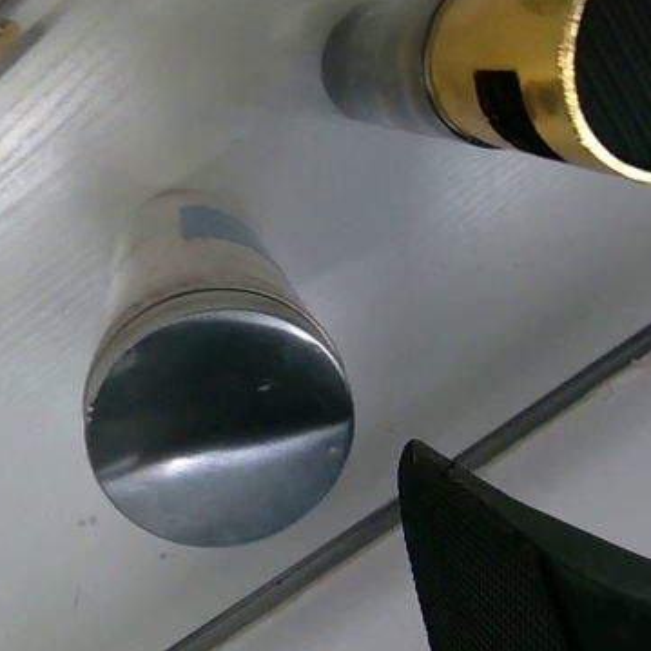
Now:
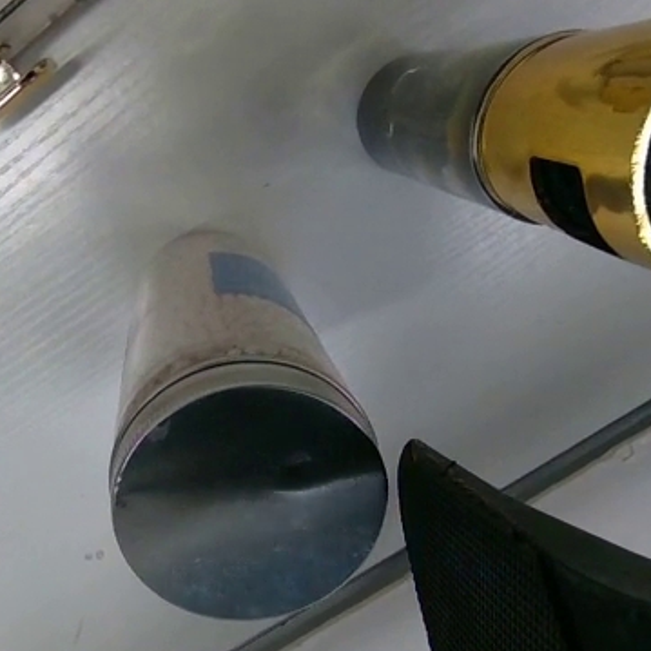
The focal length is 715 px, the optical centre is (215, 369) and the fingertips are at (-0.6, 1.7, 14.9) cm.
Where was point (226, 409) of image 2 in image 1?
[192, 338]
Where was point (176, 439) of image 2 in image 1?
[145, 368]
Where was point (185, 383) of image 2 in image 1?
[150, 313]
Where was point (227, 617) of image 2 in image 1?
[206, 545]
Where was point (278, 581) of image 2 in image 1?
[251, 504]
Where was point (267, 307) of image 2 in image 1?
[234, 248]
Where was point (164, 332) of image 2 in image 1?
[132, 277]
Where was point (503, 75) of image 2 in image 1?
[446, 4]
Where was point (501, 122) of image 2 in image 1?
[446, 46]
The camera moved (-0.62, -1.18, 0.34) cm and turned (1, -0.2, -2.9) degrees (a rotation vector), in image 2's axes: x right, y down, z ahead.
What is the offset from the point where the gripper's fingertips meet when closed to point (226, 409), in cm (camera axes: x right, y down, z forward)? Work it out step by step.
Match in image 1: (192, 338)
Lens distortion: small
Corrected for the turn = (192, 338) rotated by (-1, 0.2, 2.9) degrees = (196, 349)
Shift in y = 349 - 409 = -60 px
Pixels from centre = 349 - 369 = -20 px
Depth = (focal length * move down - pixels from centre * move ahead) / shift = (715 * (-1.18) - (-20) * 0.34) / (-60) = (-843.7 - (-6.8)) / (-60) = -836.9 / (-60) = 13.9 cm
Right of the camera = (x - centre x) * depth / focal length = (226 - 215) * 13.9 / 715 = 0.2 cm
Down from the camera = (y - centre y) * depth / focal length = (409 - 369) * 13.9 / 715 = 0.8 cm
From the fingertips = (right, down, depth) - fingertips = (0.2, 0.8, 13.9) - (-0.6, 1.7, 14.9) = (0.8, -0.9, -1.0) cm
Between the fingers? maybe
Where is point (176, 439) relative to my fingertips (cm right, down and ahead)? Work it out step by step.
Match in image 1: (145, 368)
Lens distortion: small
Corrected for the turn = (145, 368) rotated by (-1, 0.2, 2.9) degrees = (147, 377)
Shift in y = 377 - 439 = -62 px
Pixels from centre = 377 - 369 = 8 px
Depth = (focal length * move down - pixels from centre * move ahead) / shift = (715 * (-1.18) - 8 * 0.34) / (-62) = (-843.7 - 2.72) / (-62) = -846.42 / (-62) = 13.7 cm
Right of the camera = (x - centre x) * depth / focal length = (176 - 215) * 13.7 / 715 = -0.7 cm
Down from the camera = (y - centre y) * depth / focal length = (439 - 369) * 13.7 / 715 = 1.3 cm
From the fingertips = (right, down, depth) - fingertips = (-0.7, 1.3, 13.7) - (-0.6, 1.7, 14.9) = (-0.1, -0.4, -1.2) cm
Between the fingers? maybe
